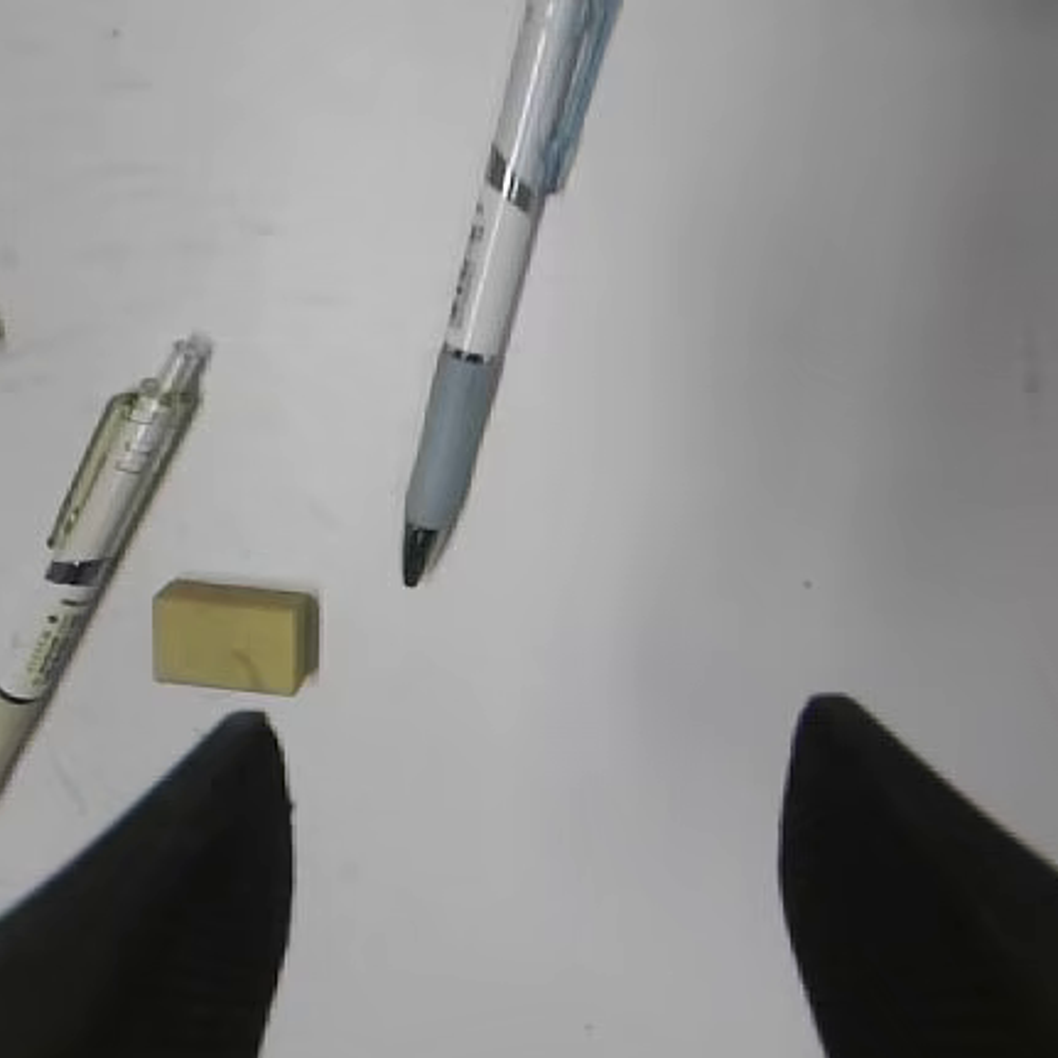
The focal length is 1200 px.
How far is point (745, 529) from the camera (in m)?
0.260
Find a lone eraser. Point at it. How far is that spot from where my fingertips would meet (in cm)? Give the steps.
Where the fingertips would meet: pixel (538, 795), depth ~ 12.1 cm
Lone eraser: pixel (236, 632), depth ~ 26.5 cm
Forward = object depth - fingertip depth = 26.5 - 12.1 = 14.4 cm
Right of the fingertips ~ -6.8 cm
Down from the fingertips ~ -0.6 cm
Straight-line distance = sqrt(forward**2 + right**2 + down**2) = sqrt(14.4**2 + (-6.8)**2 + (-0.6)**2) = 15.9 cm
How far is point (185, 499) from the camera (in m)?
0.270
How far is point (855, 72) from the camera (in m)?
0.232
